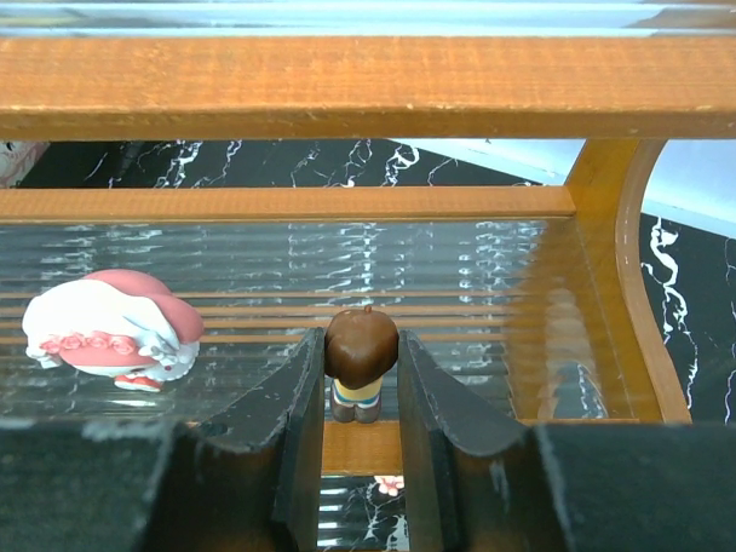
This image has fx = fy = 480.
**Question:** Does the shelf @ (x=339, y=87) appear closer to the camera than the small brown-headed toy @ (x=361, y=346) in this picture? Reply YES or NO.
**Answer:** YES

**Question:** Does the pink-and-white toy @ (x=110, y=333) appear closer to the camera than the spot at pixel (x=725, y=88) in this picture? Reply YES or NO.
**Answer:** NO

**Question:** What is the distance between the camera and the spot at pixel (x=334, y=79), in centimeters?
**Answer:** The depth is 9 cm.

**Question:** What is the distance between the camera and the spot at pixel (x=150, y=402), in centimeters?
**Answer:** I'd say 19 cm.

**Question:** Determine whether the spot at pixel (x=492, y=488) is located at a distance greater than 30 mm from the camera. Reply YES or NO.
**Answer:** YES

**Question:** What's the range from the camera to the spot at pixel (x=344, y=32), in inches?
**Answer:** Depth: 4 in.

